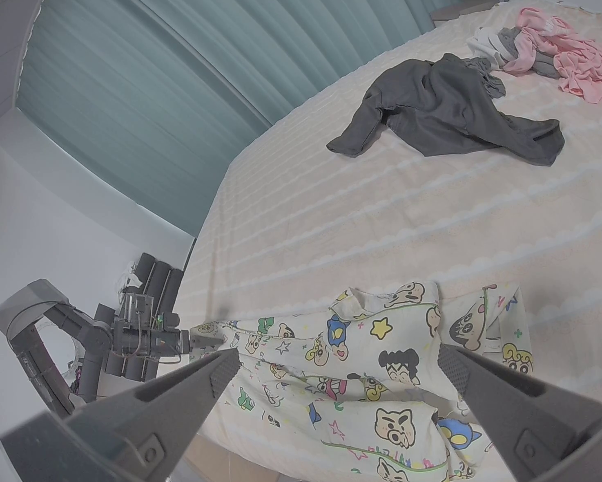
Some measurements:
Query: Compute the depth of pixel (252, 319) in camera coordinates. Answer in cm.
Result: 42.8
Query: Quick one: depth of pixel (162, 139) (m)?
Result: 1.538
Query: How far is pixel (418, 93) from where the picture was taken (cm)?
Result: 31.5
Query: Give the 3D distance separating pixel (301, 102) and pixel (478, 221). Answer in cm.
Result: 147.0
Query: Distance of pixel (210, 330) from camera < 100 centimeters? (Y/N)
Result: Y
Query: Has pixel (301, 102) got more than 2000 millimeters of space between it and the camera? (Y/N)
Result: N
